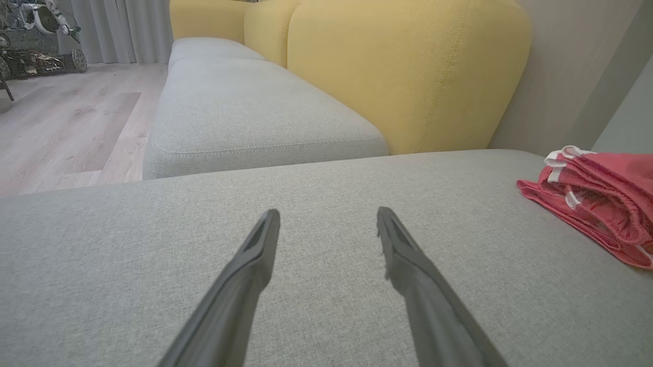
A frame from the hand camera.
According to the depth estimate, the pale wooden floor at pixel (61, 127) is 1231mm from the camera.
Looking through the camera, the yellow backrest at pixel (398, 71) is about 648mm away.
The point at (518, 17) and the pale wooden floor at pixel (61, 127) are 1944mm apart.
